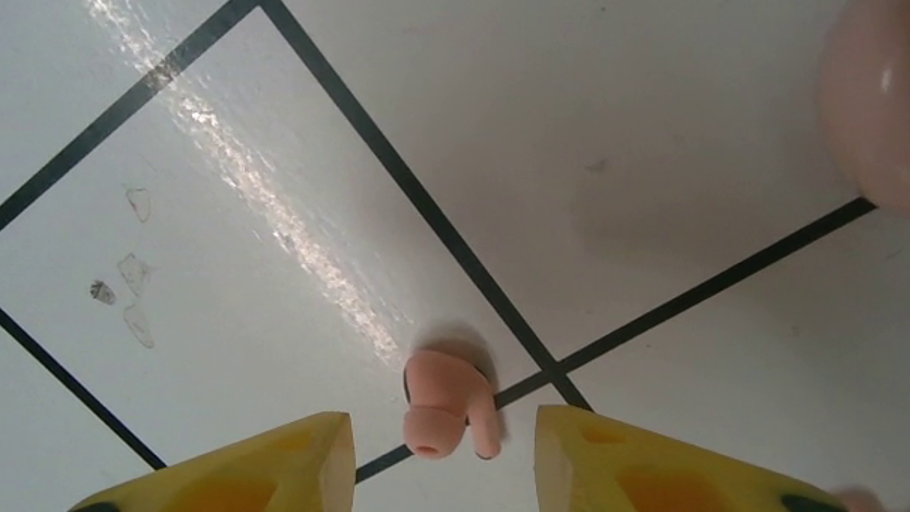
What lateral offset do the fingertips have to make up to be aligned with the disc at (873, 80)? I need it in mm. right: 67mm
Is the earbud at (442, 403) at a distance of less than 10mm from the tips of the gripper fingers? (yes/no) no
you need to point at the disc at (873, 80) - up or down in your camera picture? up
